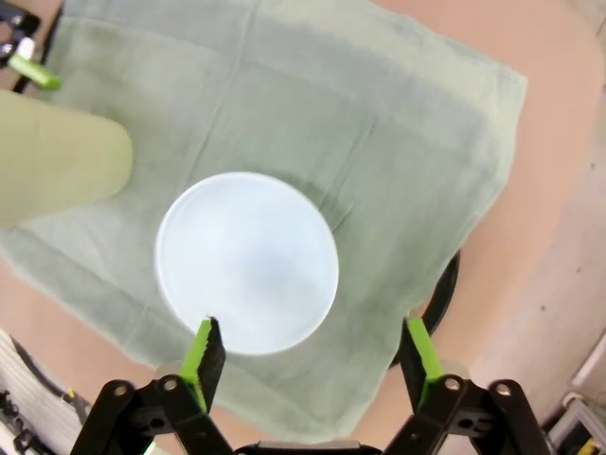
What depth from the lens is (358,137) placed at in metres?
0.221

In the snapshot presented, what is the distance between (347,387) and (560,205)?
0.225 metres

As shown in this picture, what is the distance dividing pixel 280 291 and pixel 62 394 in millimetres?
622

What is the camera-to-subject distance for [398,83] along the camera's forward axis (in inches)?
8.08

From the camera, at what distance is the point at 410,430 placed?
77 millimetres

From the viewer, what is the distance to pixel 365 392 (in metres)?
0.241

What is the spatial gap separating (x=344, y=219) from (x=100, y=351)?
280 millimetres

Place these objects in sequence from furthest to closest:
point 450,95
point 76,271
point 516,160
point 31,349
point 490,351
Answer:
point 490,351, point 31,349, point 76,271, point 516,160, point 450,95

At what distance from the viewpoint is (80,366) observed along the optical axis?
308mm

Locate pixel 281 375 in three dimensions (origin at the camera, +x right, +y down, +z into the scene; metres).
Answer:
(-0.021, 0.115, 0.265)

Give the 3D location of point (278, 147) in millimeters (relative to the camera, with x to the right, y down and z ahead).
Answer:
(-20, -60, 231)

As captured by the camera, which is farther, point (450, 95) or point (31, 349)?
point (31, 349)

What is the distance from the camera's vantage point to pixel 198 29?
0.705 ft

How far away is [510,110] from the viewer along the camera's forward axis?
0.699 feet

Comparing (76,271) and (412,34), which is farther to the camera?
(76,271)

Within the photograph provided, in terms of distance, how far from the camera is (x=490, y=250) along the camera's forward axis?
0.781 feet

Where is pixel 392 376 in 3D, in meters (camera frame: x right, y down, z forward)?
(0.071, 0.119, 0.267)

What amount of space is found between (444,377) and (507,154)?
167 millimetres

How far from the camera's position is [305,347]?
26.1 centimetres

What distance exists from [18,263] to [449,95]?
409 millimetres

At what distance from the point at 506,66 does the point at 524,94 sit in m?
0.025

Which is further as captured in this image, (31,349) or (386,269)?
(31,349)

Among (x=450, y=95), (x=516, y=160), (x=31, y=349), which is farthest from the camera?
(x=31, y=349)
